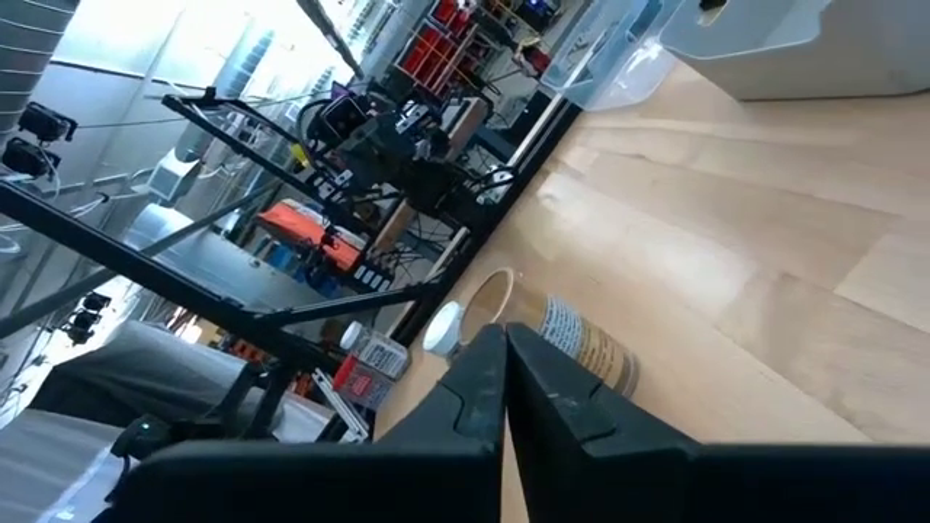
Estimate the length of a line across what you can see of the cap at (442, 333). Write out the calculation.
Actual size ≈ 4.4 cm
Endpoints: (437, 355), (450, 303)
Size in pixels = √((450 - 437)² + (355 - 303)²) = 54 px
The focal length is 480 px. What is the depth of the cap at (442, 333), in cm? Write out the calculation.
Distance from the camera = focal length × actual size / size in pixels = 480 × 4.4 / 54 = 39.1 cm
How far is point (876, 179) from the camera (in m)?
0.250
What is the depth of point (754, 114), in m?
0.364
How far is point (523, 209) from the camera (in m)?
0.707
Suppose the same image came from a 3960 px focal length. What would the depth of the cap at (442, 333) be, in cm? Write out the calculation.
Distance from the camera = focal length × actual size / size in pixels = 3960 × 4.4 / 54 = 322.7 cm
